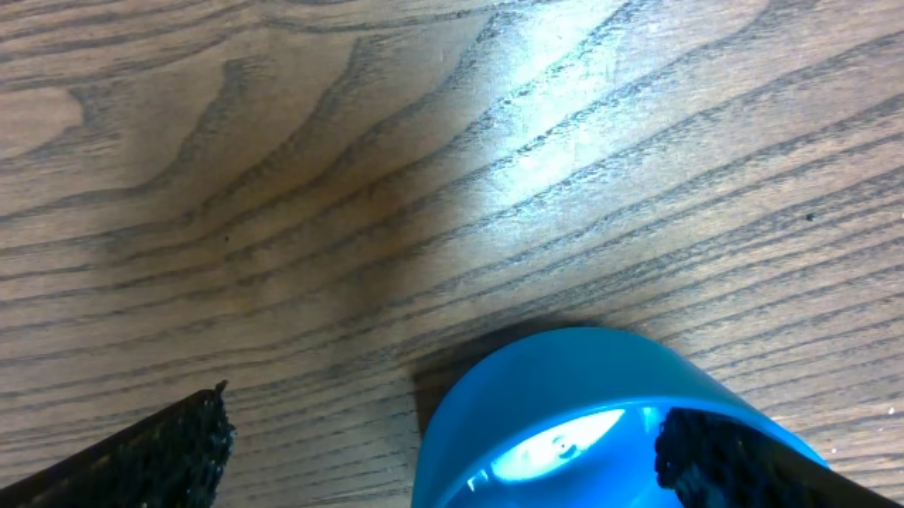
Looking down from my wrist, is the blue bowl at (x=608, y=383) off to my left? No.
